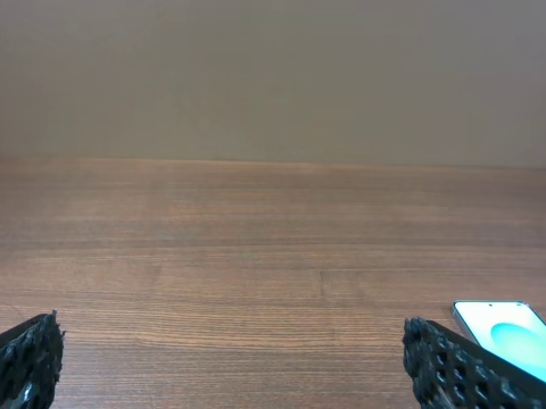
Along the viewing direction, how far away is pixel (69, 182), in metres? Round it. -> 0.52
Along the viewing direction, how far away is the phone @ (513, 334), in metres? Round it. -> 0.32
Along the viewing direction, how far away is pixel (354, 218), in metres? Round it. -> 0.49
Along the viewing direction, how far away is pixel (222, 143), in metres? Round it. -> 0.61
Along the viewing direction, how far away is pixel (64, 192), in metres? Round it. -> 0.50
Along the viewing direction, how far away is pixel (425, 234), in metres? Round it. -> 0.46
